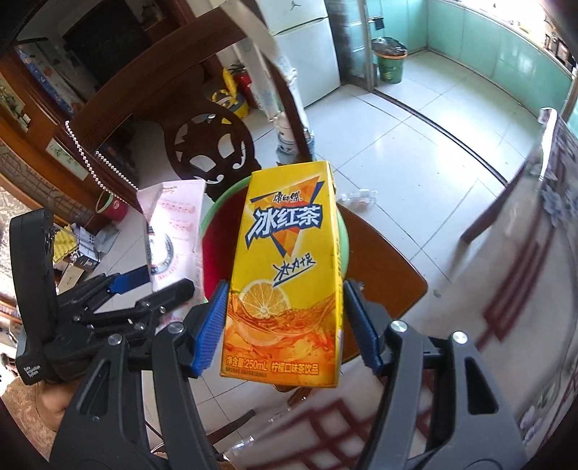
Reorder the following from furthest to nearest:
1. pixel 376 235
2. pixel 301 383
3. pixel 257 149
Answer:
pixel 257 149, pixel 376 235, pixel 301 383

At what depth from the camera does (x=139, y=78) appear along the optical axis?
0.779 feet

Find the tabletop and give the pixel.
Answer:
[541, 231]

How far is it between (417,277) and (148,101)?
0.636 m

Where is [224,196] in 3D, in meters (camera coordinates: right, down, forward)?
(-0.107, -0.051, 0.364)

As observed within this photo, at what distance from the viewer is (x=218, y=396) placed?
0.797 meters

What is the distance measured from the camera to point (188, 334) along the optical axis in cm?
7.3

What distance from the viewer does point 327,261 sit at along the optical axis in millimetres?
104

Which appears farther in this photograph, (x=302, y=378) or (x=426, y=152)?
(x=426, y=152)

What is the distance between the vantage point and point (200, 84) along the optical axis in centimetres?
30.1

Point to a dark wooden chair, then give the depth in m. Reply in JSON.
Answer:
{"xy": [383, 259], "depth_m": 0.482}

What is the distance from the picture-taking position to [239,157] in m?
0.432

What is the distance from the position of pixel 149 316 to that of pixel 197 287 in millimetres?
61

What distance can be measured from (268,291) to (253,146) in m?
0.386

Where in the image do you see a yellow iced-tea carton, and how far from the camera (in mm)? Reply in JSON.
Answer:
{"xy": [289, 275], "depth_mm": 105}

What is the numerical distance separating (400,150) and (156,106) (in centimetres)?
118.5

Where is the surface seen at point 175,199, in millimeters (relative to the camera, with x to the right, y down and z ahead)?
(-105, -25, 188)

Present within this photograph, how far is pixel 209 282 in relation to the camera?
342 mm

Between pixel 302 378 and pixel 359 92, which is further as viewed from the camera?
pixel 359 92

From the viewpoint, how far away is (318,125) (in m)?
1.313
